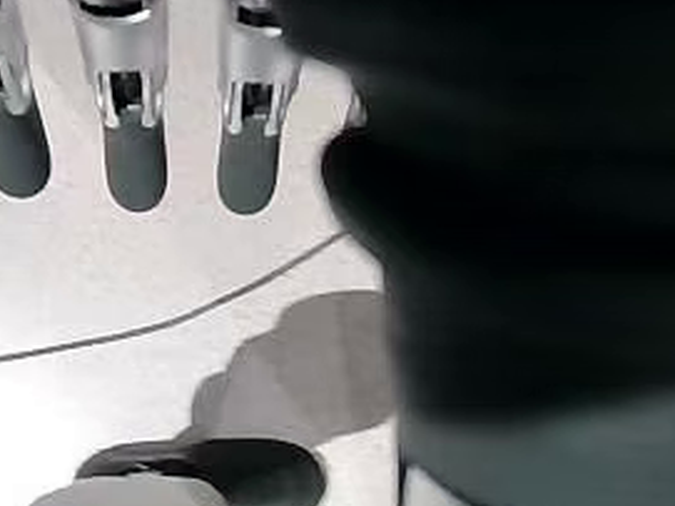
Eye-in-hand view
The z-distance from the camera to the surface at (x=297, y=287) is 63 cm.
The surface at (x=190, y=18) appears at a camera distance of 67 cm.
The camera is separated from the surface at (x=275, y=225) by 64 cm.
In the real scene, the surface at (x=275, y=225) and the surface at (x=342, y=402) are separated by 15 cm, point to point.
The vector from the surface at (x=297, y=287) to the surface at (x=175, y=345) has a length of 11 cm.
The z-distance from the camera to the surface at (x=168, y=377) is 60 cm.
The surface at (x=342, y=402) appears at a camera distance of 62 cm.
Going straight from the surface at (x=190, y=18) to the surface at (x=168, y=377) covers 29 cm.
